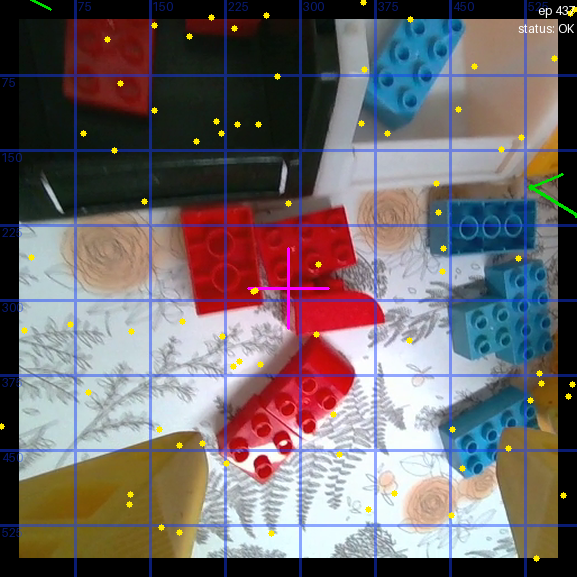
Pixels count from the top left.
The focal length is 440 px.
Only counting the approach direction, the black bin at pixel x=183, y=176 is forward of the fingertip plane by 109 mm.
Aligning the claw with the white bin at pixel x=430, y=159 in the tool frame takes 40 mm to the right and 35 mm up.
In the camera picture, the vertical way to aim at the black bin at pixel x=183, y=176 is up.
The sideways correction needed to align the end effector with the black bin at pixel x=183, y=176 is 67 mm to the left.
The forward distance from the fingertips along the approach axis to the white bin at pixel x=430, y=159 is 151 mm.
